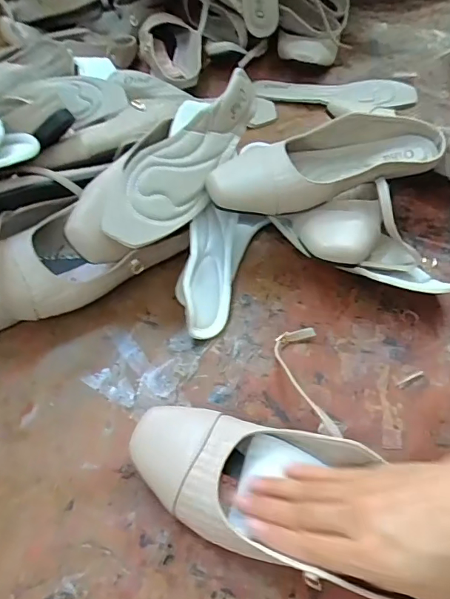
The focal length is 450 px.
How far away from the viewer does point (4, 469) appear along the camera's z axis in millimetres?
372

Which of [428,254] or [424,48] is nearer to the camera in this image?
[428,254]

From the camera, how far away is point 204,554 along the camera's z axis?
1.081ft

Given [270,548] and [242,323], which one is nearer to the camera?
[270,548]

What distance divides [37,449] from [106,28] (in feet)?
2.932

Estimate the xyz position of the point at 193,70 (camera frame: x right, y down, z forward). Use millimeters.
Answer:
(-50, -367, 728)

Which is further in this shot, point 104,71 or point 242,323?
point 104,71

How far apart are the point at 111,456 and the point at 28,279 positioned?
0.584 feet

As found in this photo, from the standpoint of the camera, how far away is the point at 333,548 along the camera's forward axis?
0.894 ft

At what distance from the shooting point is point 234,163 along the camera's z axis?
1.510ft

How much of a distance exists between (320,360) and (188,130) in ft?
0.883

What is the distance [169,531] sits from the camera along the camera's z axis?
33.9 cm

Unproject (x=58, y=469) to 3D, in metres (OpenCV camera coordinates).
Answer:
(-0.136, 0.139, 0.371)

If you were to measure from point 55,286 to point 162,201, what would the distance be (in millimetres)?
129

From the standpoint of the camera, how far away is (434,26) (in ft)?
2.650

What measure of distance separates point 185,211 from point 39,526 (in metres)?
0.294

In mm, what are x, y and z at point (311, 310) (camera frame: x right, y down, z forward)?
(88, 11, 458)

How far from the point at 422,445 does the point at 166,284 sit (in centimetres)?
28.9

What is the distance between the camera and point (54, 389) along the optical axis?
1.377ft

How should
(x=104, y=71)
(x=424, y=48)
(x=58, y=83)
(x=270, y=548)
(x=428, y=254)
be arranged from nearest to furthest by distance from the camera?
(x=270, y=548) < (x=428, y=254) < (x=58, y=83) < (x=104, y=71) < (x=424, y=48)

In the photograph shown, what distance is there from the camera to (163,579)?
32.1 centimetres

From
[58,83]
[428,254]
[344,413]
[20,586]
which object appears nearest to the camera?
[20,586]

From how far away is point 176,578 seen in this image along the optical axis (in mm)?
321
